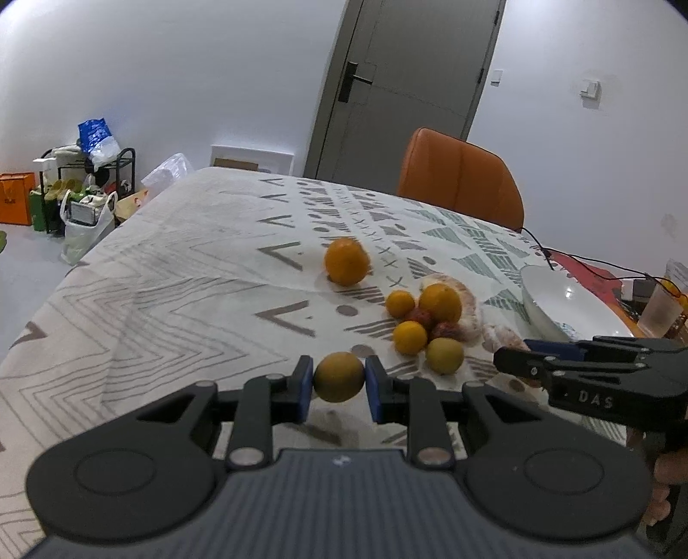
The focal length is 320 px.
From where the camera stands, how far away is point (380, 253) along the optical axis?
34.0cm

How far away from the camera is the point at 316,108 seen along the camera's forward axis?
149.6 centimetres

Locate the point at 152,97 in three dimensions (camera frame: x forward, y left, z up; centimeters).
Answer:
(127.6, 101.5, 102.2)

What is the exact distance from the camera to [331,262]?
0.273 metres

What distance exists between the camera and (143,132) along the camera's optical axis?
1367 millimetres

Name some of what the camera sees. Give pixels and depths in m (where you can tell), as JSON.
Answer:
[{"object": "small yellow-orange citrus fruit", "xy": [339, 376], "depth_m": 0.130}, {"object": "rack", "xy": [46, 204]}, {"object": "plastic cup", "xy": [658, 311]}]

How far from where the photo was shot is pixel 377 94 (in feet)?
4.881

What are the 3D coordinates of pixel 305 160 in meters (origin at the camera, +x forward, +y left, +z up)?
(1.642, 0.192, 0.689)

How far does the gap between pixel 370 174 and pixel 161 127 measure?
4.008 feet

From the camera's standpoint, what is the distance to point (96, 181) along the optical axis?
1.314m

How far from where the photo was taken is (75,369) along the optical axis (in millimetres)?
133

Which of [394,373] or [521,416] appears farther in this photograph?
[394,373]

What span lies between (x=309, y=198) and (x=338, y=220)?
7.8 centimetres

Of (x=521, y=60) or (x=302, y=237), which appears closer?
(x=302, y=237)

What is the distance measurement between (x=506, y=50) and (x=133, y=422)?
2.056 meters

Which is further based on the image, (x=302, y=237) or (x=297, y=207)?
(x=297, y=207)

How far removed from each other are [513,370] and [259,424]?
0.181 m

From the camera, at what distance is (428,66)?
4.654ft
